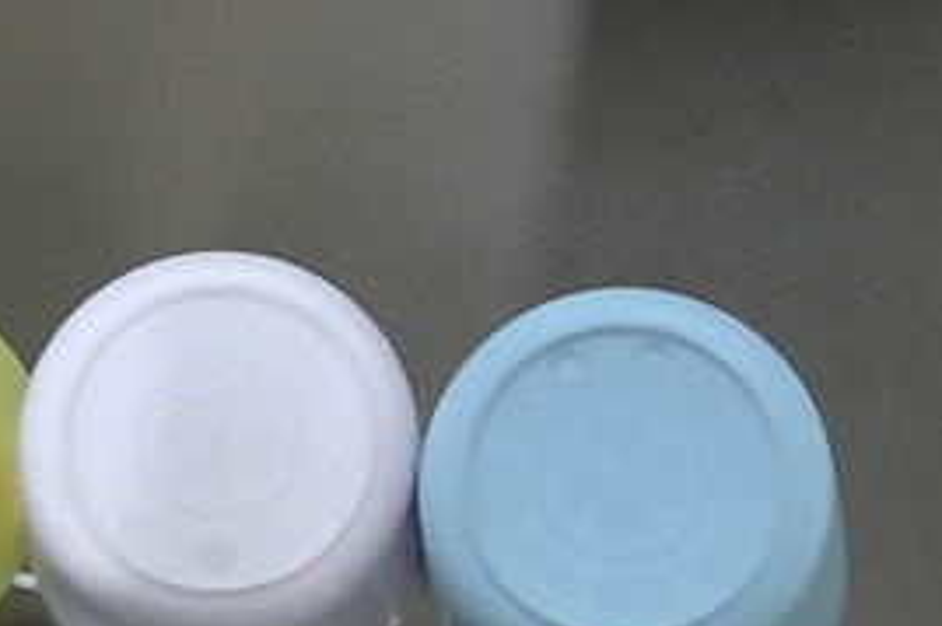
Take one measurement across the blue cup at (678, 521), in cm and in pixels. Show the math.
Physical span ~ 5.8 cm
Opposite edges: (421, 521), (842, 521)
Span in pixels = 842 - 421 = 421 px
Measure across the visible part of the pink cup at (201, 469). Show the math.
Physical span ~ 5.6 cm
Opposite edges: (18, 463), (413, 476)
Span in pixels = sqrt((413 - 18)**2 + (476 - 463)**2) = 395 px
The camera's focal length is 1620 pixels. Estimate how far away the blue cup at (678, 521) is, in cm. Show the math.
Distance from the camera = focal length * physical span / span in pixels = 1620 * 5.8 / 421 = 22.3 cm
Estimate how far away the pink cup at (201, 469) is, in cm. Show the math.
Distance from the camera = focal length * physical span / span in pixels = 1620 * 5.6 / 395 = 23.0 cm
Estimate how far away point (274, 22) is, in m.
0.434
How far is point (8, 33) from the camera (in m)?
0.438
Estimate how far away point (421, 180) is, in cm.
41.7
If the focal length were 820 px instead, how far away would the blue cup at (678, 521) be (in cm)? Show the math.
Distance from the camera = focal length * physical span / span in pixels = 820 * 5.8 / 421 = 11.3 cm
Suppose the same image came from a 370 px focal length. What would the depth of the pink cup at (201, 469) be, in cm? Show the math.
Distance from the camera = focal length * physical span / span in pixels = 370 * 5.6 / 395 = 5.2 cm
